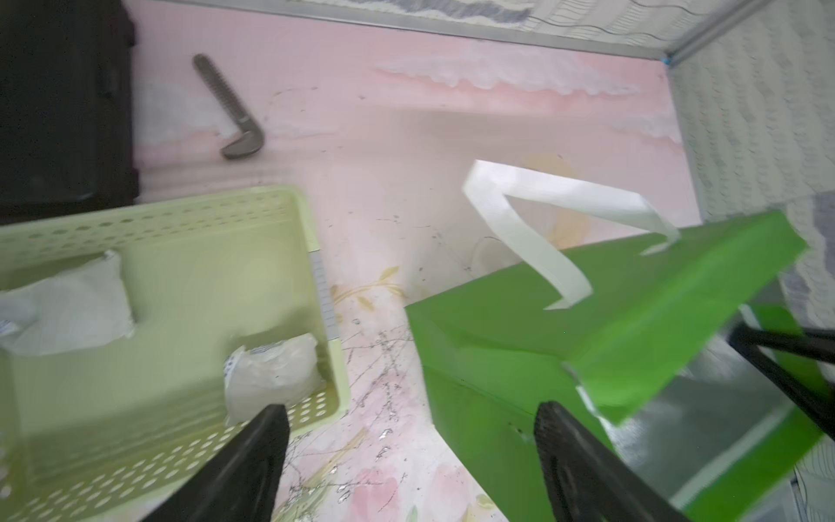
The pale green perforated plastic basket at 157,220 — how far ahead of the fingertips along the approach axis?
About 20.5 centimeters
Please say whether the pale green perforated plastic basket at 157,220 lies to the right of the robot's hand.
Nope
